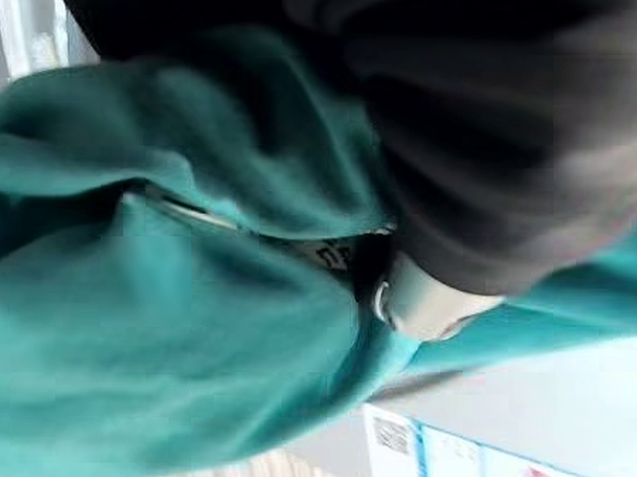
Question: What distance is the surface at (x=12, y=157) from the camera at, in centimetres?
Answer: 7.6cm

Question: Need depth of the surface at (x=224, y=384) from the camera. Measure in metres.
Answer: 0.096m

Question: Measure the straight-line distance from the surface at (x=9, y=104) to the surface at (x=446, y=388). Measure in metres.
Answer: 0.217m

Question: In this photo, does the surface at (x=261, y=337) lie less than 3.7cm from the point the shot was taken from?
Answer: no

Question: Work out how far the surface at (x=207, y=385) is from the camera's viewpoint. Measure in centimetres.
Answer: 9.5cm

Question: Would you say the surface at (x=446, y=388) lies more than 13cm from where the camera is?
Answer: yes

